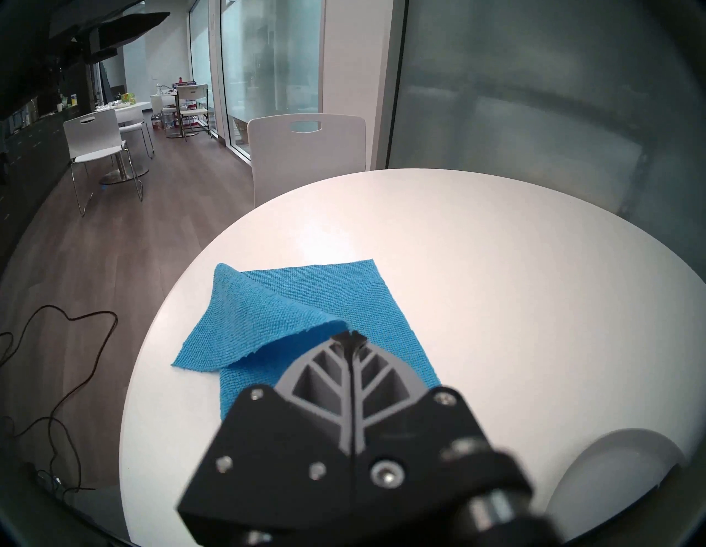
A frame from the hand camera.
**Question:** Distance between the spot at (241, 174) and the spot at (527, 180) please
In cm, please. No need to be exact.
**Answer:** 272 centimetres

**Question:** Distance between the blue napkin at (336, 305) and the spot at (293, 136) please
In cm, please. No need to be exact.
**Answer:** 84 centimetres

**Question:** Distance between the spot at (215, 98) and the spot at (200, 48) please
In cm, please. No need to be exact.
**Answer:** 122 centimetres

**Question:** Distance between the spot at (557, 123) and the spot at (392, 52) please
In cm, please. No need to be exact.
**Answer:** 67 centimetres

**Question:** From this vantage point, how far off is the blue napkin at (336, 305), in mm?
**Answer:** 241 millimetres

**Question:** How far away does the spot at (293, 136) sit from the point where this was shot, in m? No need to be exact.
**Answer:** 0.90 metres

